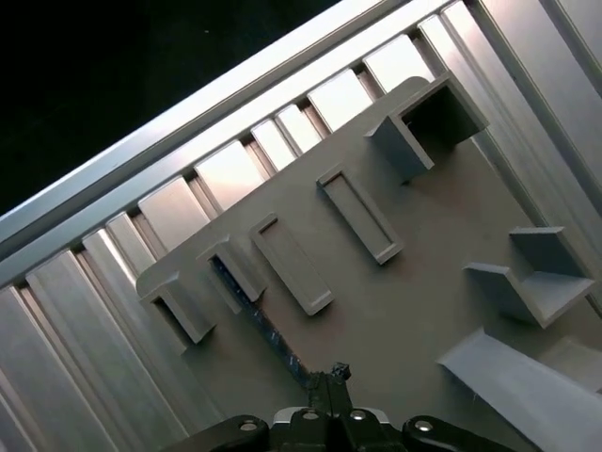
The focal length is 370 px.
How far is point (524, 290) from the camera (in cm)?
17.5
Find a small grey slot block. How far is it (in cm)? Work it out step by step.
Pixel: (348, 195)
Edges: (329, 171), (393, 255)
Apparent size = sqrt((393 - 329)^2 + (255 - 171)^2) = 106 px
True size: about 5.7 cm
Depth = focal length * true size / apparent size = 370 * 5.7 / 106 = 19.9 cm
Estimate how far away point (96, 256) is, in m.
0.216
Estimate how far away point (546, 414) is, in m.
0.133
